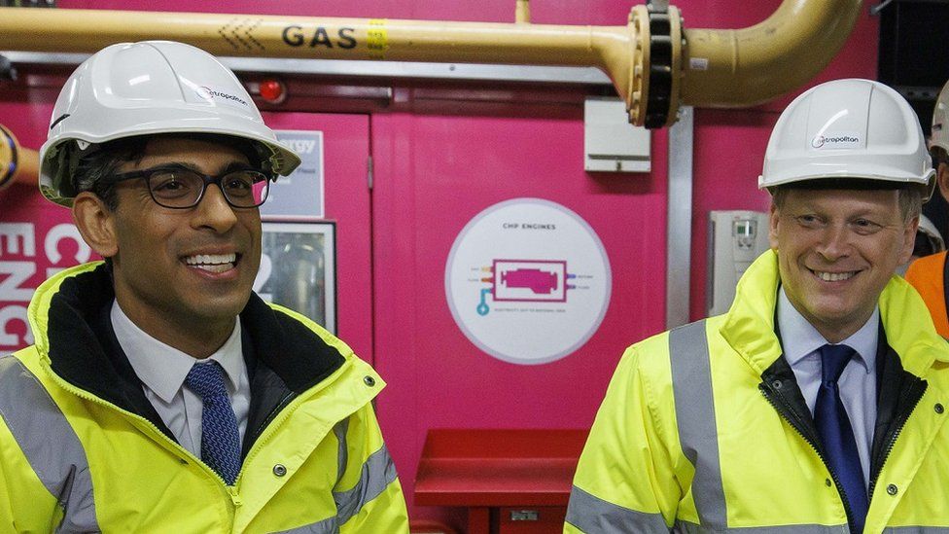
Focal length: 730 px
Check the length of the black-framed glasses at (196, 183). Answer: Around 168 millimeters.
What does the wall-mounted white box at (614, 138) measure across? Answer: Around 141 millimeters.
How far is the reflective silver stripe at (698, 421) from me, looking through this camera? Answer: Around 858 millimeters.
For a two-finger grasp, how wide is the reflective silver stripe at (698, 421)? Answer: Around 42 millimeters.
Estimate how far from the lens the white hard hat at (149, 107) is. Answer: Around 749 millimeters.
